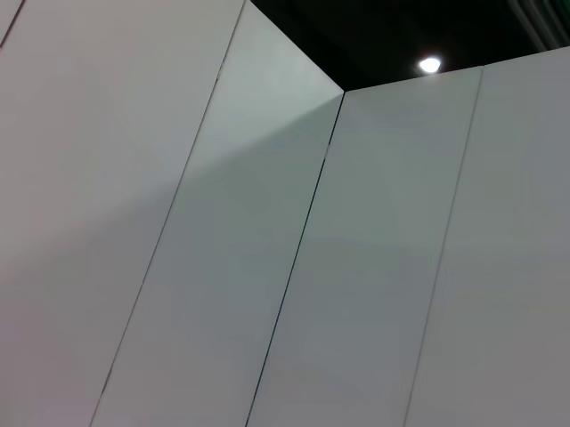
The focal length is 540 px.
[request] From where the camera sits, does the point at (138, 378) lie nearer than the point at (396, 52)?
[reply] yep
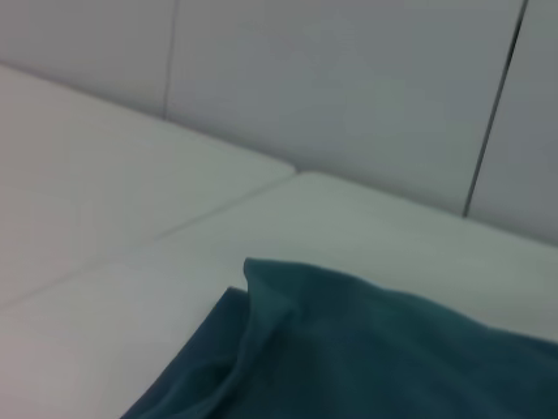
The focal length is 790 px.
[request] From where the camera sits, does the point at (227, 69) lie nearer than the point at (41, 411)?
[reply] nope
